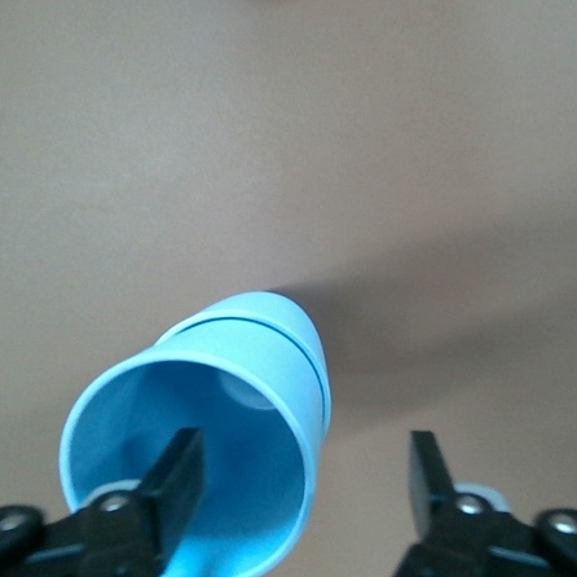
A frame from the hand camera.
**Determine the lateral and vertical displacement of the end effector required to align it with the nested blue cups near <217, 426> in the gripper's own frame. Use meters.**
0.050 m to the left, 0.025 m down

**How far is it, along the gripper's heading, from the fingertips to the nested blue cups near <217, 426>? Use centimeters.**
about 7.8 cm

